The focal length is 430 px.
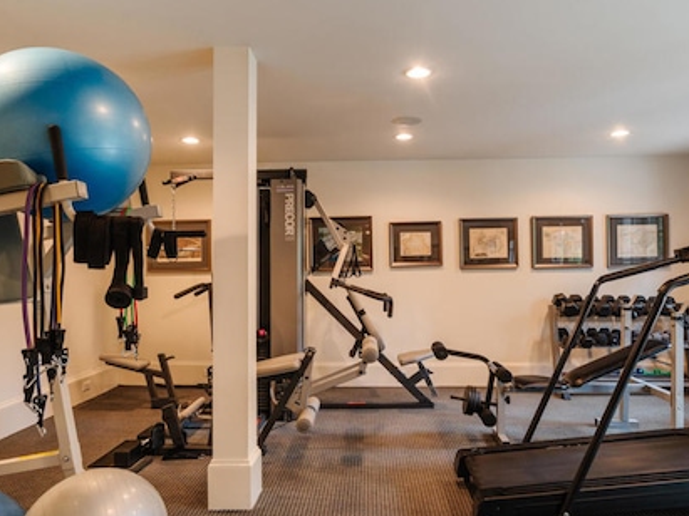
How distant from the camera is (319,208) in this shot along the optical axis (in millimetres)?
3580

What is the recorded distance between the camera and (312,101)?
311cm

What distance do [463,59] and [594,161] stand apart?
285cm

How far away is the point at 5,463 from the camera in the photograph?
1.78m

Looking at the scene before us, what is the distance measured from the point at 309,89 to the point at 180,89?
84cm

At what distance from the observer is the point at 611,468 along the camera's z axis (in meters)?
2.06

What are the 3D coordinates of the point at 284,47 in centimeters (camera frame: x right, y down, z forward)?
(-30, -111, 240)

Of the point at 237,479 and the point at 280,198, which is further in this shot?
the point at 280,198

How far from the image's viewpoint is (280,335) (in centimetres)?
361

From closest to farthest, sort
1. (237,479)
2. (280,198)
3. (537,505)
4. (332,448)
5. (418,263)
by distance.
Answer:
(537,505) < (237,479) < (332,448) < (280,198) < (418,263)

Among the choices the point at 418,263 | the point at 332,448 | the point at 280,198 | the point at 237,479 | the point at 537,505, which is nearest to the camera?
the point at 537,505

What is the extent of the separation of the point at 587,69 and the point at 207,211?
3919mm

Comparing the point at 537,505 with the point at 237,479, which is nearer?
the point at 537,505

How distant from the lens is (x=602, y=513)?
184cm

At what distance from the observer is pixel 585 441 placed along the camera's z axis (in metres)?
2.40

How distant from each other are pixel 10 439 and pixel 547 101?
470cm

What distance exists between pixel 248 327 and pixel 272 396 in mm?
1174

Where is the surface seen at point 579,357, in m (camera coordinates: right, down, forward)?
(2.52, 1.07, 4.30)

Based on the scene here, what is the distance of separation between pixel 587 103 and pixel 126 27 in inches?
113

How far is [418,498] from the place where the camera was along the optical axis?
2308 millimetres

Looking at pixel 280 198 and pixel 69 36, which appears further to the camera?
pixel 280 198

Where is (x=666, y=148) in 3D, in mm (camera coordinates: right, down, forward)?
(3222, -1094, 4011)

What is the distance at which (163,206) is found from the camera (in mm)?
5131
